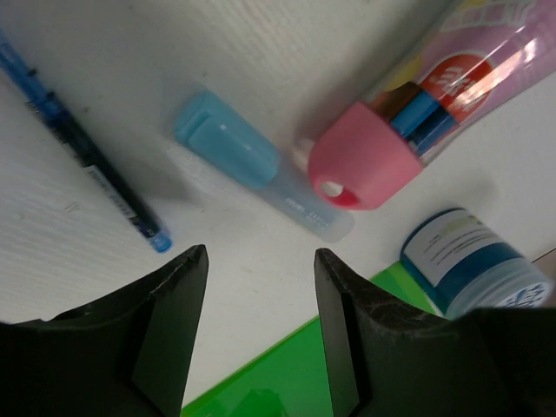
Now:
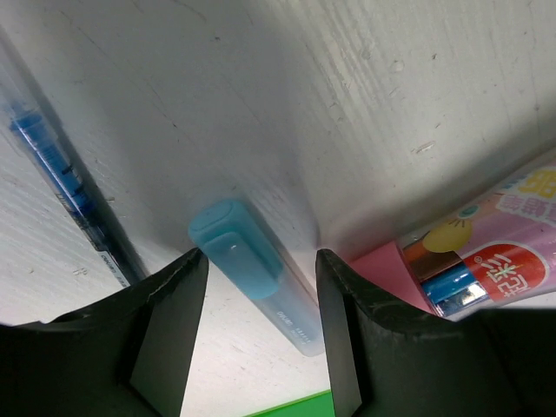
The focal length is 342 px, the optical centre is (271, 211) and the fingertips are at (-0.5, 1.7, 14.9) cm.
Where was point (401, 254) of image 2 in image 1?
[367, 105]
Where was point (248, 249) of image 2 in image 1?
[233, 132]
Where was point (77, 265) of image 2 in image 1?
[68, 199]
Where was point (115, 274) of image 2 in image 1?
[108, 193]
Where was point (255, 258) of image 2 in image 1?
[243, 144]
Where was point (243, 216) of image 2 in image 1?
[218, 103]
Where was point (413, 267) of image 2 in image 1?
[381, 112]
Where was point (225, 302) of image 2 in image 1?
[224, 215]
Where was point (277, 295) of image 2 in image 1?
[279, 180]
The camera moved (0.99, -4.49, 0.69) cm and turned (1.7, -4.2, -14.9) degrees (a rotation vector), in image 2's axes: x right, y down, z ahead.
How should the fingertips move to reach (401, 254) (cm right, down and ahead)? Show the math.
In image 1: (367, 105)
Lens distortion: small
With the camera's turn undone = (367, 105) rotated by (-1.7, 4.2, 14.9) degrees = (417, 145)
Shift in y = 145 - 254 = -109 px
Pixels from centre = 145 - 211 = -66 px
Depth = (focal length * move down - pixels from centre * move ahead) / shift = (342 * (-4.49) - (-66) * 0.69) / (-109) = (-1535.58 - (-45.54)) / (-109) = -1490.04 / (-109) = 13.7 cm
Right of the camera = (x - centre x) * depth / focal length = (401 - 271) * 13.7 / 342 = 5.2 cm
Down from the camera = (y - centre y) * depth / focal length = (254 - 211) * 13.7 / 342 = 1.7 cm
Offset = (right, down, depth) - fingertips = (5.2, 1.7, 13.7) - (-0.5, 1.7, 14.9) = (5.7, 0.0, -1.2) cm
Between the fingers? no
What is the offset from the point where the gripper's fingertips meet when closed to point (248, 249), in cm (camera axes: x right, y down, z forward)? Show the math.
In image 1: (233, 132)
Lens distortion: small
With the camera's turn undone = (233, 132) rotated by (-1.7, 4.2, 14.9) degrees = (278, 139)
Shift in y = 139 - 249 = -110 px
Pixels from centre = 139 - 211 = -72 px
Depth = (focal length * move down - pixels from centre * move ahead) / shift = (342 * (-4.49) - (-72) * 0.69) / (-110) = (-1535.58 - (-49.68)) / (-110) = -1485.9 / (-110) = 13.5 cm
Right of the camera = (x - centre x) * depth / focal length = (248 - 271) * 13.5 / 342 = -0.9 cm
Down from the camera = (y - centre y) * depth / focal length = (249 - 211) * 13.5 / 342 = 1.5 cm
Offset = (right, down, depth) - fingertips = (-0.9, 1.5, 13.5) - (-0.5, 1.7, 14.9) = (-0.4, -0.2, -1.4) cm
Between the fingers? maybe
